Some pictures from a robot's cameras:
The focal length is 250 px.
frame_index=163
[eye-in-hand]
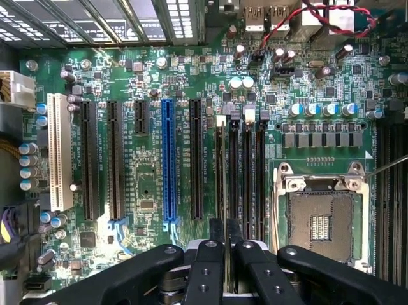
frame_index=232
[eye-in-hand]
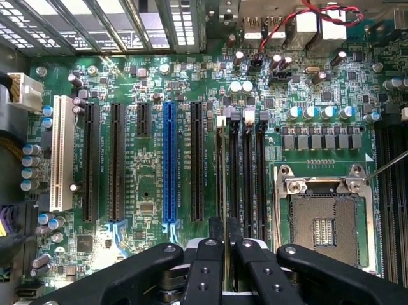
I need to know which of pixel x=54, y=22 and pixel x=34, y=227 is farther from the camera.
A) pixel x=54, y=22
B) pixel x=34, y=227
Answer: B)
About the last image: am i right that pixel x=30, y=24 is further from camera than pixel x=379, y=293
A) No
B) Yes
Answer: B)
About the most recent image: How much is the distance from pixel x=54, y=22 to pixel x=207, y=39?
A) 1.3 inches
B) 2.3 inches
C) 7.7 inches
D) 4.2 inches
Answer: D)
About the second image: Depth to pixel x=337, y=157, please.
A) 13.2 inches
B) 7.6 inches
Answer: B)
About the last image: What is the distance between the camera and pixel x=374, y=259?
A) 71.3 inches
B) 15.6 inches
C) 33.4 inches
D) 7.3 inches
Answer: D)
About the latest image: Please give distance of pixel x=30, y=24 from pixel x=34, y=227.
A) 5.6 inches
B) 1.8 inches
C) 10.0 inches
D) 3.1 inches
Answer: A)
